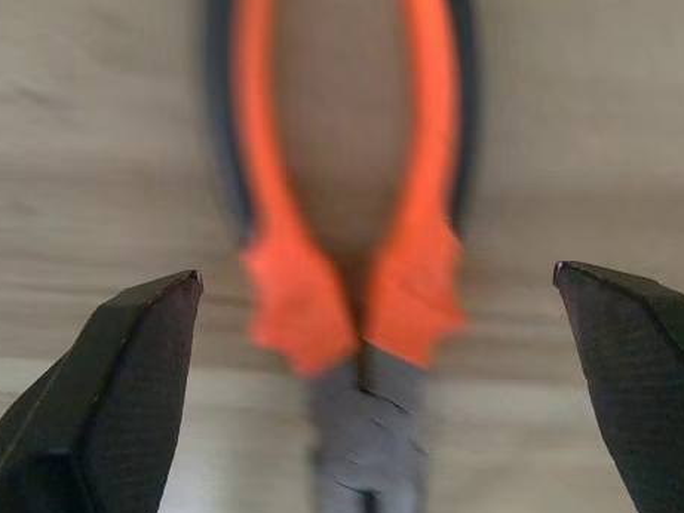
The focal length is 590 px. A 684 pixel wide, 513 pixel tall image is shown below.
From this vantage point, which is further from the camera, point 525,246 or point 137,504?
point 525,246

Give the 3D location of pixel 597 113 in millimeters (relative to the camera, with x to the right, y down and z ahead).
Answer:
(56, -32, 128)

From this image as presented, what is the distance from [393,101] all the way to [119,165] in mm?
59

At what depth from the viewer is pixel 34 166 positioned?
120 millimetres

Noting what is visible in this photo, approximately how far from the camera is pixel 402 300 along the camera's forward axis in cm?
12.0

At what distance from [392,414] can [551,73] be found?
0.265 feet

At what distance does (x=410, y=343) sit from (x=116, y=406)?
2.66 inches

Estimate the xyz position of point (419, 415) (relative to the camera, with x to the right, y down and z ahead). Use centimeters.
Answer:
(1.6, 3.4, 12.7)

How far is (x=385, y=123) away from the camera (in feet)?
0.40

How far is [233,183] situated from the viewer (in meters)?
0.11

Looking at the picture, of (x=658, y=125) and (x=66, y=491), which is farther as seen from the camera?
(x=658, y=125)

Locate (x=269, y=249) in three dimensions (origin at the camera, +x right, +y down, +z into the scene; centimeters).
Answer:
(-1.4, -0.1, 11.3)

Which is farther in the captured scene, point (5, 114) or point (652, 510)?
point (5, 114)

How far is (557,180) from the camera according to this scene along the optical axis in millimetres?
129

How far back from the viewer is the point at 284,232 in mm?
112

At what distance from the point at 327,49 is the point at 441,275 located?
5.1cm

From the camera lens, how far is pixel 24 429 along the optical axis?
0.206 feet

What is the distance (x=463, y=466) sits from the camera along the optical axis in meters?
0.14

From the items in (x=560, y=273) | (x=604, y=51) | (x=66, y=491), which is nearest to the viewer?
(x=66, y=491)

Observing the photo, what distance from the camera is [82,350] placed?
7.1cm

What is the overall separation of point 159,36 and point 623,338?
0.10 metres

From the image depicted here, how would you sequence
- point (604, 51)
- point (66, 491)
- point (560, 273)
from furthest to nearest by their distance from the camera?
point (604, 51), point (560, 273), point (66, 491)

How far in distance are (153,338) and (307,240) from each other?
0.137 ft
